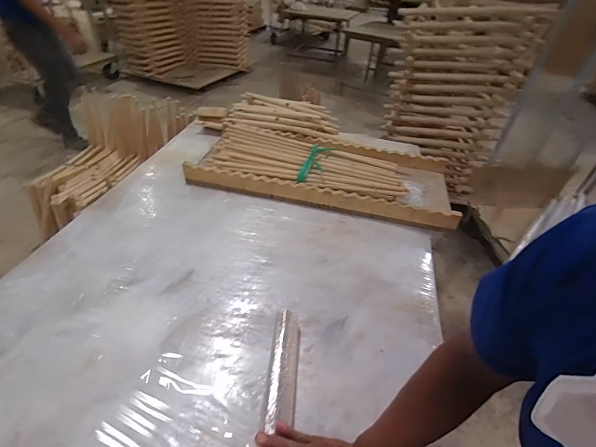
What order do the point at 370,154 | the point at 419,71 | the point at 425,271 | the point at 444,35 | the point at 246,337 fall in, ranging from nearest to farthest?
the point at 246,337, the point at 425,271, the point at 370,154, the point at 444,35, the point at 419,71

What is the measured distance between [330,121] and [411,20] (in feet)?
3.10

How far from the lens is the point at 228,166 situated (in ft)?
3.42

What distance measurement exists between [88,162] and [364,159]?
162.3 cm

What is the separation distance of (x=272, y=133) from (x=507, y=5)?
127.7 cm

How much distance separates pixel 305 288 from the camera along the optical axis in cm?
76.4

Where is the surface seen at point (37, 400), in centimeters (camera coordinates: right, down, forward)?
(-44.3, 30.1, 53.4)

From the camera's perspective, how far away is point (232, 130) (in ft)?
3.85

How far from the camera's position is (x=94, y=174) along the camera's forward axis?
1664 millimetres

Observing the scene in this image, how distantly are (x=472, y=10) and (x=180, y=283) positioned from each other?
1782 mm

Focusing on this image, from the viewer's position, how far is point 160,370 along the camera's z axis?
577 millimetres

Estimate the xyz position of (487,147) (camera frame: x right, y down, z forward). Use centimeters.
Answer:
(119.5, -47.8, 199.0)

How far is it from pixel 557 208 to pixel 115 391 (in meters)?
2.30

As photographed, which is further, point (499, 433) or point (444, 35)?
point (444, 35)

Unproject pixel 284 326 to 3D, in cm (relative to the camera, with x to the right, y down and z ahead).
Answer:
(-2.7, 20.7, 63.3)

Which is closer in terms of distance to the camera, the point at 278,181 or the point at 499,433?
the point at 278,181

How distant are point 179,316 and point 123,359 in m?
0.13

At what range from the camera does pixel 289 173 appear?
1017mm

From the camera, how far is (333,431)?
53.9cm

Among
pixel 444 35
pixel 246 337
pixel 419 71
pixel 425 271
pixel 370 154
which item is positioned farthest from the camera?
pixel 419 71

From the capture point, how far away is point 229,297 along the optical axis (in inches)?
28.92

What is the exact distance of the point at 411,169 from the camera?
3.842ft

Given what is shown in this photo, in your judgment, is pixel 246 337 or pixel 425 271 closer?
pixel 246 337
